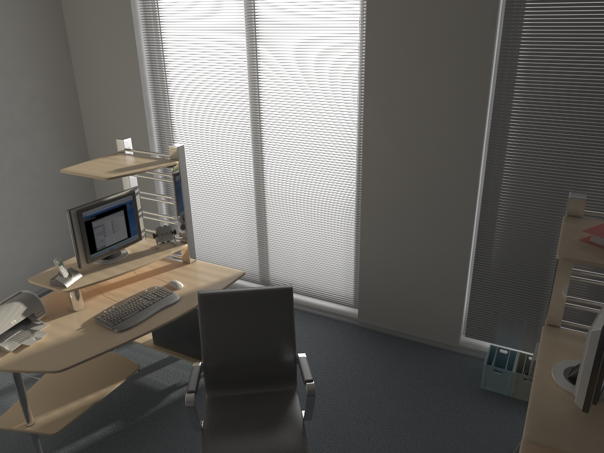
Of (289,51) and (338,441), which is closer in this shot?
(338,441)

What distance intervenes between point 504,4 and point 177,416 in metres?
3.20

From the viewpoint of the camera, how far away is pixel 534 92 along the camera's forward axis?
3.11 m

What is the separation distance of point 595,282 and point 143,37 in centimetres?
373

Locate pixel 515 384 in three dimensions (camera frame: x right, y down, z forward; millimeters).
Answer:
(1378, 1021, 3372)

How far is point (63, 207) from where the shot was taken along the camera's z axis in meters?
4.87

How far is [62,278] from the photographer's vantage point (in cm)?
307

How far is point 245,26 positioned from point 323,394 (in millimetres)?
2730

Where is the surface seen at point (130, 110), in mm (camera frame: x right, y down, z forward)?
(-1497, -1017, 4569)

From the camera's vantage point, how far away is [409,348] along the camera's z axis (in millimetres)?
3912

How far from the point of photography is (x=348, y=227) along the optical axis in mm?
4023

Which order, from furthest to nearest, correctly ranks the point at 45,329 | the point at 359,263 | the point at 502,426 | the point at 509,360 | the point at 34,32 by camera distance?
the point at 34,32
the point at 359,263
the point at 509,360
the point at 502,426
the point at 45,329

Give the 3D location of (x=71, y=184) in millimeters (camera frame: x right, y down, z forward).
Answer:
(-2163, -395, 4900)

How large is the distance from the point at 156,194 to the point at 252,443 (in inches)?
74.6

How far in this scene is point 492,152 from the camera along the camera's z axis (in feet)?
10.9

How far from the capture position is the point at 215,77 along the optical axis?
4.26 m

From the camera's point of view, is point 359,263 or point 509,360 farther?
point 359,263

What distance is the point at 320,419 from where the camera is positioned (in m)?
3.26

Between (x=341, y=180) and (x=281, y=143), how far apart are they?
0.56m

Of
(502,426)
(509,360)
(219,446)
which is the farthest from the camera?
(509,360)

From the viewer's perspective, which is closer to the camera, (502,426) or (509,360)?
(502,426)

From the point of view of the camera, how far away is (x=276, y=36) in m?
3.88

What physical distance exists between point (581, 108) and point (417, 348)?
6.47 ft
